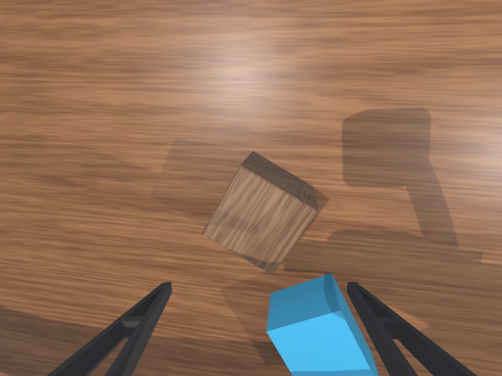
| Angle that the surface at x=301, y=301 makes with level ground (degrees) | 90° |
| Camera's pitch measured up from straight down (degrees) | 19° |
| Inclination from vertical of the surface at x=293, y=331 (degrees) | 90° |
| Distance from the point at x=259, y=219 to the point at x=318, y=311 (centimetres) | 8.2 centimeters |
